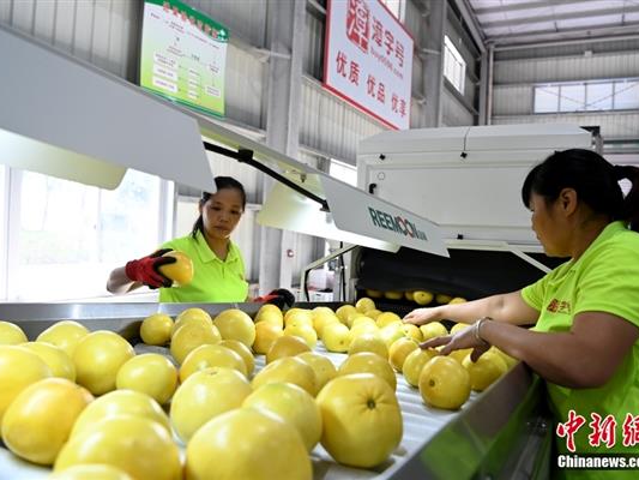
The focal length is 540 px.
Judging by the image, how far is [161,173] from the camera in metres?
0.83

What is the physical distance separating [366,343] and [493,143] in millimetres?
2023

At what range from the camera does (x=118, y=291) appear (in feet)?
8.00

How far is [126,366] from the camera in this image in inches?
40.1

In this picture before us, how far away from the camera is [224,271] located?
8.74 feet

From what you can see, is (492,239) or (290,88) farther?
(290,88)

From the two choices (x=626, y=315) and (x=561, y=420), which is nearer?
(x=626, y=315)

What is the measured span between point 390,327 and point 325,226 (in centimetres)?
39

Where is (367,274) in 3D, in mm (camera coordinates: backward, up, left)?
(-3221, -204, -286)

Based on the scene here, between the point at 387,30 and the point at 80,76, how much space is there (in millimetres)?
7935

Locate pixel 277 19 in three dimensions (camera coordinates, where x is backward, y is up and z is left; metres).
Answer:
(-5.83, 2.36, 0.45)

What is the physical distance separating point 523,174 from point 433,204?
21.6 inches

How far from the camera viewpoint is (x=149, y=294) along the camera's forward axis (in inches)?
194

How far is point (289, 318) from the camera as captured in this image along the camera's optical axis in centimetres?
184

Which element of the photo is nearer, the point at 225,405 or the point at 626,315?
the point at 225,405

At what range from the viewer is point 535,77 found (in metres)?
13.4

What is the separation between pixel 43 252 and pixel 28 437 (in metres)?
3.72

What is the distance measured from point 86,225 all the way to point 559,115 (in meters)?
12.0

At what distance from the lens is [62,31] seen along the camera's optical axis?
3.81 m

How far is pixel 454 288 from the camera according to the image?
312 cm

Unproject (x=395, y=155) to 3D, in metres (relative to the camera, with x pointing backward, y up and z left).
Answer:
(-3.40, 0.53, -0.48)

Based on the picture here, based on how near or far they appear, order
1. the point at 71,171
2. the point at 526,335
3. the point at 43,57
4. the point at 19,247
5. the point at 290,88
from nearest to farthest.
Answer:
1. the point at 43,57
2. the point at 71,171
3. the point at 526,335
4. the point at 19,247
5. the point at 290,88

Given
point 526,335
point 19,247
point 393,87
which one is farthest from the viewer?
point 393,87
